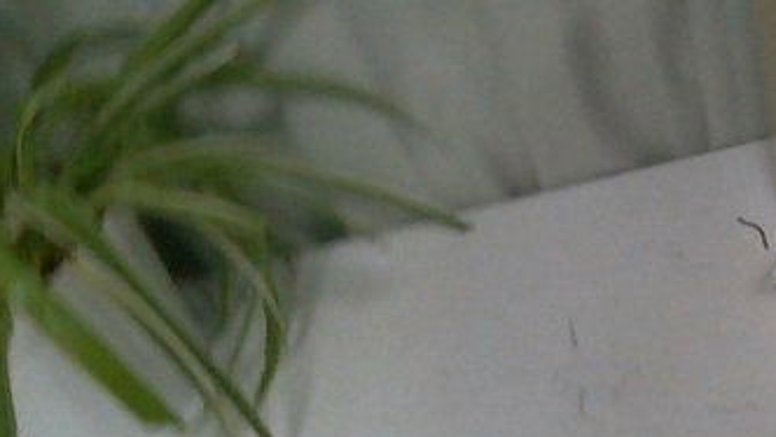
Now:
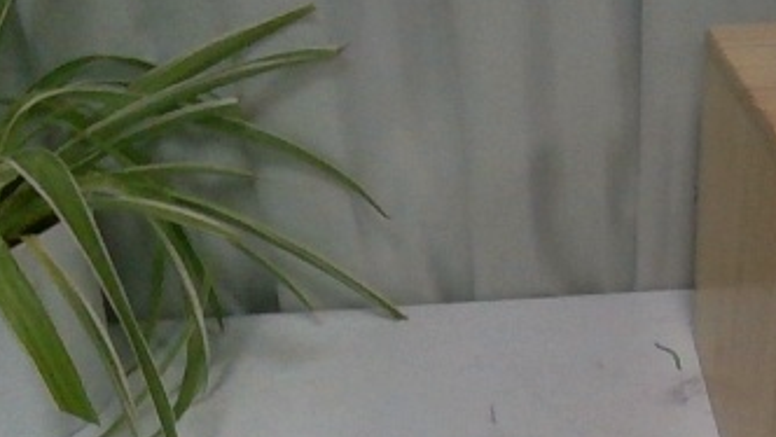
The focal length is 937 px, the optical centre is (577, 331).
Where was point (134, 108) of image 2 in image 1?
[138, 82]
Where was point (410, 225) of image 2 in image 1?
[455, 130]
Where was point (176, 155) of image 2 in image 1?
[199, 113]
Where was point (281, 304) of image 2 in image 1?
[347, 228]
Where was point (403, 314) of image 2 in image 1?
[468, 223]
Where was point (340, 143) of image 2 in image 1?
[359, 64]
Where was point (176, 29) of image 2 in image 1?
out of view
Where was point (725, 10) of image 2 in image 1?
out of view
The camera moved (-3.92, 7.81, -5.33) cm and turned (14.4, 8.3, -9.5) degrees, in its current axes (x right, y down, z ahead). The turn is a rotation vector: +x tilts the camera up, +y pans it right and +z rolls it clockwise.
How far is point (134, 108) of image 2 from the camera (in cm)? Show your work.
Match in image 1: (138, 82)
Lens distortion: small
Corrected for the turn = (138, 82) rotated by (-14.4, -8.3, 9.5) degrees = (15, 231)
Parallax in y = 231 − 108 = 123 px
Pixels from centre = 231 − 331 = -100 px
Depth = (focal length × move down − pixels from centre × move ahead) / parallax = (937 × 7.81 − (-100) × (-5.33)) / 123 = (7317.97 − 533) / 123 = 6784.97 / 123 = 55.2 cm
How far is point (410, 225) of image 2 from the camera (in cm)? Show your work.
Match in image 1: (455, 130)
Lens distortion: small
Corrected for the turn = (455, 130) rotated by (-14.4, -8.3, 9.5) degrees = (334, 337)
Parallax in y = 337 − 225 = 112 px
Pixels from centre = 337 − 331 = 6 px
Depth = (focal length × move down − pixels from centre × move ahead) / parallax = (937 × 7.81 − 6 × (-5.33)) / 112 = (7317.97 − (-31.98)) / 112 = 7349.95 / 112 = 65.6 cm
